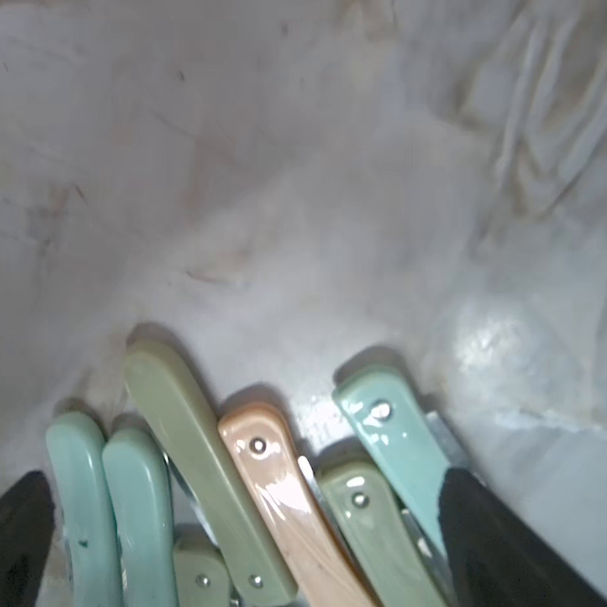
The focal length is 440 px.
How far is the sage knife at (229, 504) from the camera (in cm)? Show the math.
Physical size ≈ 10.3 cm
Opposite edges: (136, 335), (284, 603)
Size in pixels = sqrt((284 - 136)^2 + (603 - 335)^2) = 306 px
Distance from the camera = focal length * physical size / size in pixels = 440 * 10.3 / 306 = 14.8 cm
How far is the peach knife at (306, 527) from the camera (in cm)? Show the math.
Physical size ≈ 1.9 cm
Opposite edges: (276, 543), (325, 518)
Size in pixels = sqrt((325 - 276)^2 + (543 - 518)^2) = 55 px
Distance from the camera = focal length * physical size / size in pixels = 440 * 1.9 / 55 = 15.2 cm
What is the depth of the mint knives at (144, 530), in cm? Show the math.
Physical size ≈ 2.2 cm
Opposite edges: (117, 535), (174, 526)
Size in pixels = sqrt((174 - 117)^2 + (535 - 526)^2) = 58 px
Distance from the camera = focal length * physical size / size in pixels = 440 * 2.2 / 58 = 16.7 cm
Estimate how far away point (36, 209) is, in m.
0.16
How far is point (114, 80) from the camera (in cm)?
14.4
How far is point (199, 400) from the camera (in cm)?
15.2
